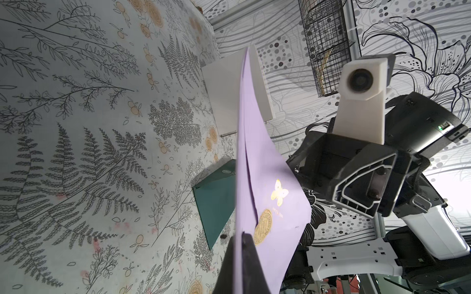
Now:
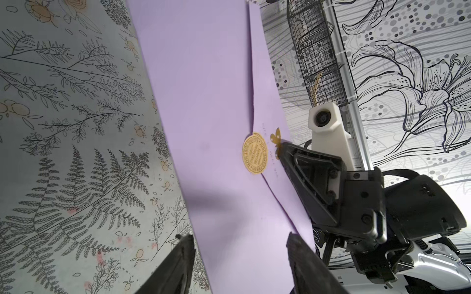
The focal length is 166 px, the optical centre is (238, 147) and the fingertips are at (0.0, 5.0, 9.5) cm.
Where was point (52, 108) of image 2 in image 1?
[28, 77]
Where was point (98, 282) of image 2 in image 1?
[96, 270]
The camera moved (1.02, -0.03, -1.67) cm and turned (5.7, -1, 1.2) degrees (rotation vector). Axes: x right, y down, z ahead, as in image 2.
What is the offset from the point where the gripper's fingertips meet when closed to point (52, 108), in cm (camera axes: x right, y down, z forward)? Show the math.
In image 1: (28, 77)
Lens distortion: small
Without the rotation = (28, 77) rotated by (-5.7, 1, -1.2) degrees = (41, 101)
Shift in x = 41 - 52 = -11 px
Pixels from centre = 41 - 238 = -197 px
Depth = (focal length * move right - pixels from centre * move ahead) / shift = (166 * 1.02 - (-197) * (-1.67)) / (-11) = (169.32 - 328.99) / (-11) = -159.67 / (-11) = 14.5 cm
Right of the camera ≈ -16.3 cm
Down from the camera ≈ -3.2 cm
From the fingertips = (right, down, depth) - fingertips = (-16.3, -3.2, 14.5) - (0.0, 5.0, 9.5) = (-16.3, -8.2, 5.0) cm
Between the fingers? no
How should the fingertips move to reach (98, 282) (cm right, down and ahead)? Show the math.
In image 1: (96, 270)
Lens distortion: small
Without the rotation = (96, 270) rotated by (-5.7, 1, -1.2) degrees = (92, 299)
Shift in y = 299 - 282 = 17 px
Pixels from centre = 299 - 147 = 152 px
Depth = (focal length * move down - pixels from centre * move ahead) / shift = (166 * (-0.03) - 152 * (-1.67)) / 17 = (-4.98 - (-253.84)) / 17 = 248.86 / 17 = 14.6 cm
Right of the camera ≈ -12.4 cm
Down from the camera ≈ 11.2 cm
From the fingertips = (right, down, depth) - fingertips = (-12.4, 11.2, 14.6) - (0.0, 5.0, 9.5) = (-12.4, 6.2, 5.1) cm
Between the fingers? no
